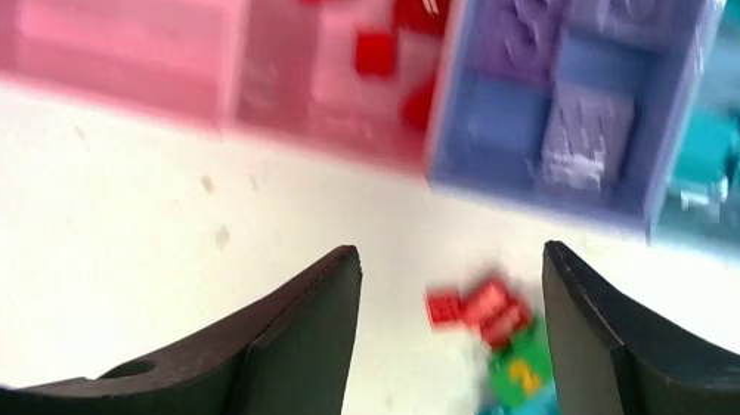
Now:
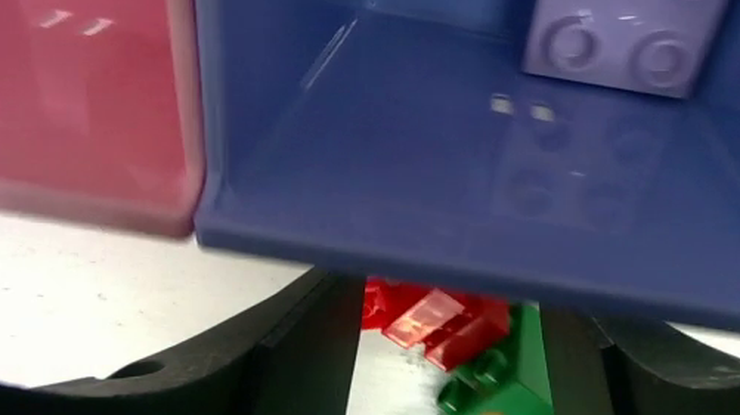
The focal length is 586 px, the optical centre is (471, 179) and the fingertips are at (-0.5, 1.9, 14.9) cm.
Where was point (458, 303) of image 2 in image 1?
[502, 300]
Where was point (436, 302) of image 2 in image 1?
[488, 300]
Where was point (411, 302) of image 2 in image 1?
[474, 299]
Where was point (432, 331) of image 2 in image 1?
[485, 320]
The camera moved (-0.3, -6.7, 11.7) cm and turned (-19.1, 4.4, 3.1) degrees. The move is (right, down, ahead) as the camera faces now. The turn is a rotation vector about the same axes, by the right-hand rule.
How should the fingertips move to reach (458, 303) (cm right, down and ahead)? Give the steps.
Match in image 1: (502, 300)
Lens distortion: small
With the camera's turn undone = (502, 300) rotated by (19.1, -4.4, -3.1) degrees = (458, 102)
Disparity in y = 102 - 303 = -201 px
Pixels from centre = 102 - 179 = -77 px
Depth = (focal length · move down - pixels from centre · move ahead) / disparity = (586 · (-6.7) - (-77) · 11.7) / (-201) = (-3926.2 - (-900.9)) / (-201) = -3025.3 / (-201) = 15.1 cm
Right of the camera = (x - centre x) · depth / focal length = (458 - 471) · 15.1 / 586 = -0.3 cm
Down from the camera = (y - centre y) · depth / focal length = (303 - 179) · 15.1 / 586 = 3.2 cm
Offset = (right, down, depth) - fingertips = (-0.3, 3.2, 15.1) - (-0.5, 1.9, 14.9) = (0.2, 1.3, 0.2) cm
If I closed now, would that point be between the fingertips? yes
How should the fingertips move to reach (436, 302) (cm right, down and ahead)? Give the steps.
Match in image 1: (488, 300)
Lens distortion: small
With the camera's turn undone = (488, 300) rotated by (19.1, -4.4, -3.1) degrees = (444, 103)
Disparity in y = 103 - 302 = -199 px
Pixels from centre = 103 - 179 = -76 px
Depth = (focal length · move down - pixels from centre · move ahead) / disparity = (586 · (-6.7) - (-76) · 11.7) / (-199) = (-3926.2 - (-889.2)) / (-199) = -3037 / (-199) = 15.3 cm
Right of the camera = (x - centre x) · depth / focal length = (436 - 471) · 15.3 / 586 = -0.9 cm
Down from the camera = (y - centre y) · depth / focal length = (302 - 179) · 15.3 / 586 = 3.2 cm
Offset = (right, down, depth) - fingertips = (-0.9, 3.2, 15.3) - (-0.5, 1.9, 14.9) = (-0.4, 1.3, 0.4) cm
If I closed now, would that point be between the fingertips? maybe
